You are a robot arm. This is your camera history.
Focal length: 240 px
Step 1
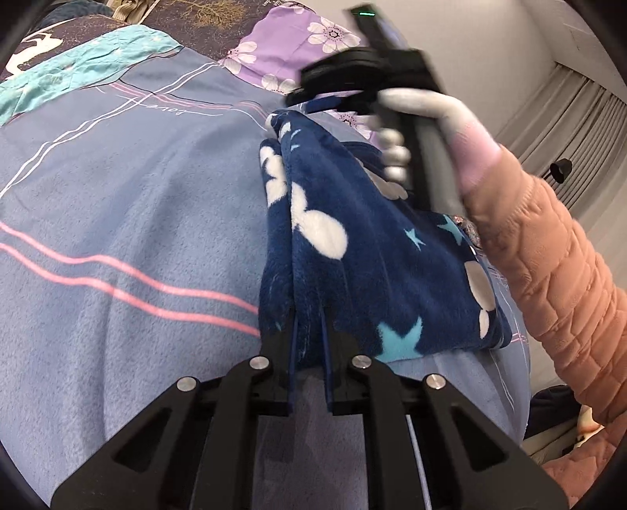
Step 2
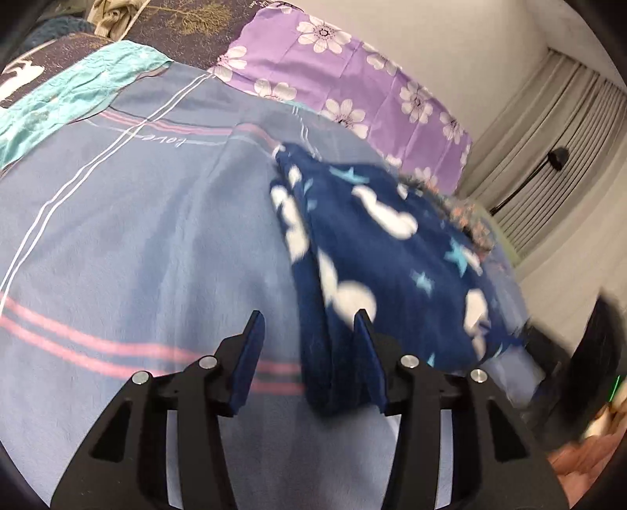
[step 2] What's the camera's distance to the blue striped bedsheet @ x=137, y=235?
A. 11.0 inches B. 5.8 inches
B

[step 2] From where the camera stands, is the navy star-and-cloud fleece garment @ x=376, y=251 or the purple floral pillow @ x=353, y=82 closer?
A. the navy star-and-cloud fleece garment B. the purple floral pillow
A

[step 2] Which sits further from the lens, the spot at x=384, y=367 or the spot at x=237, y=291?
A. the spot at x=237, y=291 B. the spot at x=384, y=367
A

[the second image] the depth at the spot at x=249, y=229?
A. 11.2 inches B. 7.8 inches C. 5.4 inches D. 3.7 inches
B

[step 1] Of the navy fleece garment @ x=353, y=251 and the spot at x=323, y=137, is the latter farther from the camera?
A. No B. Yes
B

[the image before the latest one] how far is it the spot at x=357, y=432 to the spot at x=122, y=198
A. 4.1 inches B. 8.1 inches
B

